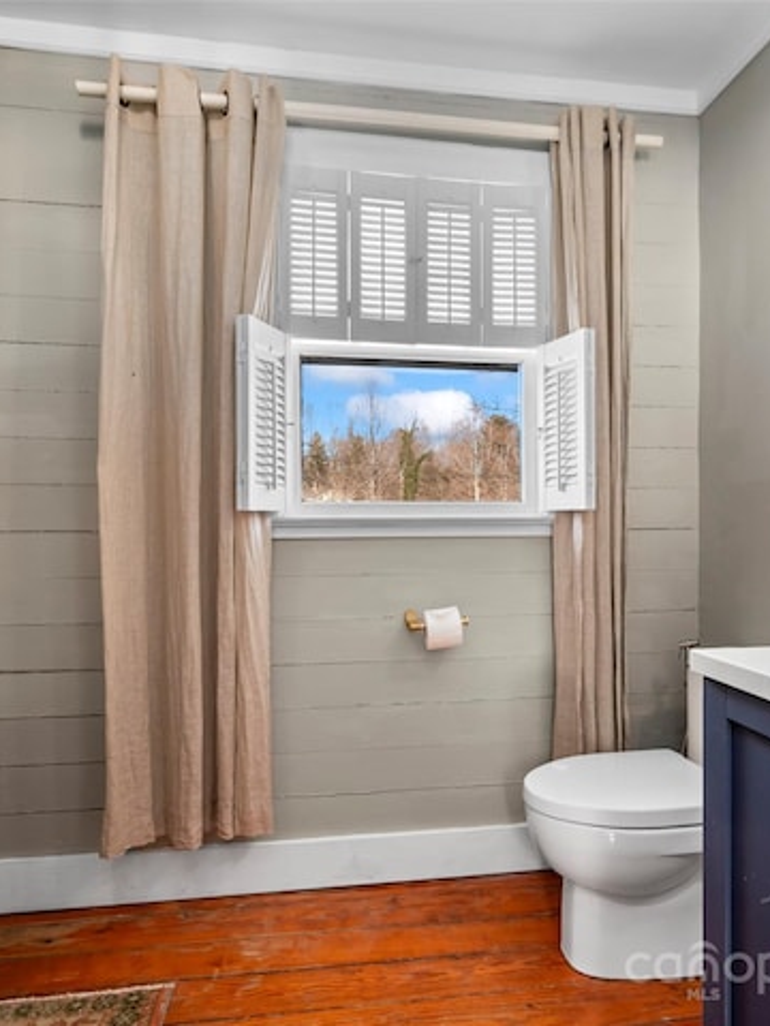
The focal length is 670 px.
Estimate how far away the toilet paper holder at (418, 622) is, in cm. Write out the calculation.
Endpoints: (403, 621), (470, 621)
Real size: about 20.5 cm
Size in pixels = 470 - 403 = 67 px
Distance = focal length * real size / size in pixels = 670 * 20.5 / 67 = 205.0 cm
